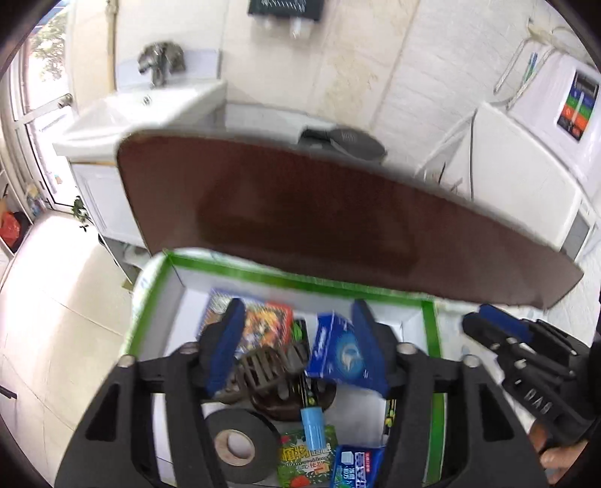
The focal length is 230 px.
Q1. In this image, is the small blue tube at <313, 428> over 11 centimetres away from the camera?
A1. Yes.

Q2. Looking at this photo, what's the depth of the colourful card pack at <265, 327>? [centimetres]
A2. Around 21.7 centimetres.

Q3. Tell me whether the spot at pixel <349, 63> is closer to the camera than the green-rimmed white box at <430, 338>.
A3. No.

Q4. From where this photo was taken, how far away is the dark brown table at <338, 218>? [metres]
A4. Around 0.181 metres.

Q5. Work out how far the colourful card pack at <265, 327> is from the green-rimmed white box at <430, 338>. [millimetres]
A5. Around 167 millimetres.

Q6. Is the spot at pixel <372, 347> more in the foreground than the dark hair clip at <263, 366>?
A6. Yes.

